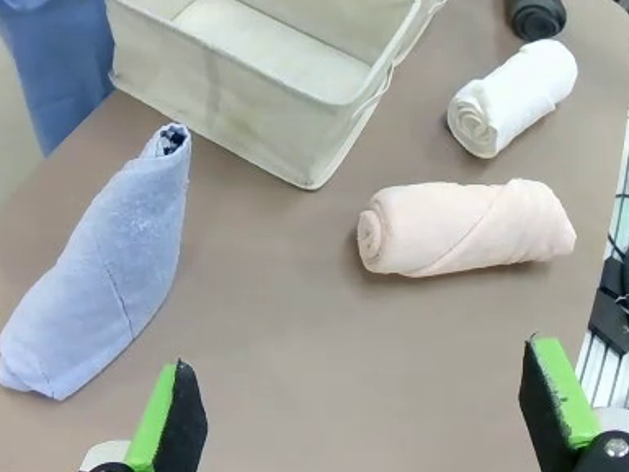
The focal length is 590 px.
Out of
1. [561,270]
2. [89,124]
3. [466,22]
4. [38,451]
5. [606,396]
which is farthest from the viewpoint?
[466,22]

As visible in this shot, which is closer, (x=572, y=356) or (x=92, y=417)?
(x=92, y=417)

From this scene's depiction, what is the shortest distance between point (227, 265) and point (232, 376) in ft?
0.356

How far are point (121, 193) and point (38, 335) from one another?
14.6 cm

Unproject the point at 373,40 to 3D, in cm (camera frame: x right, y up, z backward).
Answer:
(7.2, 23.6, -68.6)

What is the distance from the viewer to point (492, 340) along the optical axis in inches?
23.23

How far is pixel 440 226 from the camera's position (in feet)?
1.809

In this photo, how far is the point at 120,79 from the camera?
2.027 feet

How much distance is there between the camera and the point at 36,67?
0.711 meters

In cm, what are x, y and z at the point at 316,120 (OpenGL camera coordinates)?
(0.2, 10.4, -52.6)

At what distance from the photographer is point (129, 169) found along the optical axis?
38.6 cm

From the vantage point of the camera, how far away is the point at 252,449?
1.608 ft

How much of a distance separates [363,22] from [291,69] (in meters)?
0.104

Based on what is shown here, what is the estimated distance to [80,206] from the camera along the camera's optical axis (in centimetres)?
55.4

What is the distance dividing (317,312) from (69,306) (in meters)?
0.235

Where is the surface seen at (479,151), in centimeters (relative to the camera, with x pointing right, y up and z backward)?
(19.8, 10.0, -68.6)

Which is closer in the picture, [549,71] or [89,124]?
[89,124]

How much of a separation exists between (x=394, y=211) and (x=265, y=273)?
0.137 m

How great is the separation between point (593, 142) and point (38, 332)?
2.385 feet

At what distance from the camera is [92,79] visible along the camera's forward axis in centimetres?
74.2

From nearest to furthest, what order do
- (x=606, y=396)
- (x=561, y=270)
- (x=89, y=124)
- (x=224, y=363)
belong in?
(x=224, y=363), (x=89, y=124), (x=561, y=270), (x=606, y=396)

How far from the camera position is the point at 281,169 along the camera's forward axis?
0.606 metres
